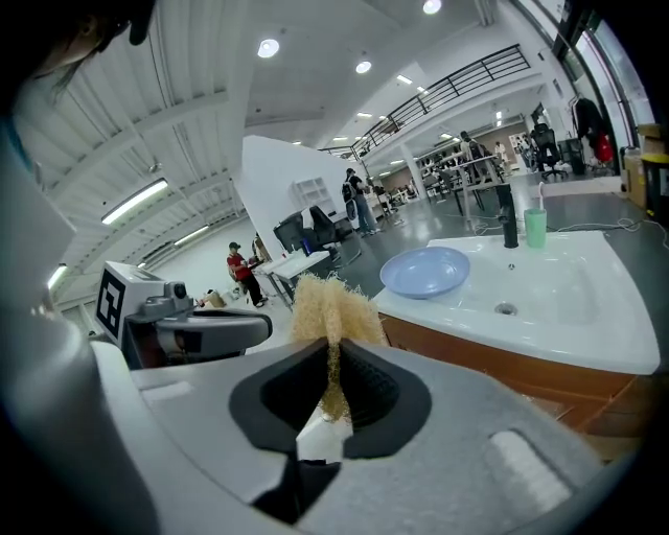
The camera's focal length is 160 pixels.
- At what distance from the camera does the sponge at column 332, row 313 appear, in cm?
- 11.3 centimeters
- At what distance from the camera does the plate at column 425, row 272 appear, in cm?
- 42.1 centimeters
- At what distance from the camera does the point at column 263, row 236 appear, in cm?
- 272.5 centimeters
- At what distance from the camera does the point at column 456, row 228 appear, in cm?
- 171.3 centimeters
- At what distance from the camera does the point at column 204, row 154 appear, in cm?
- 172.8 centimeters
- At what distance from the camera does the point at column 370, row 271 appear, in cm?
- 179.9 centimeters
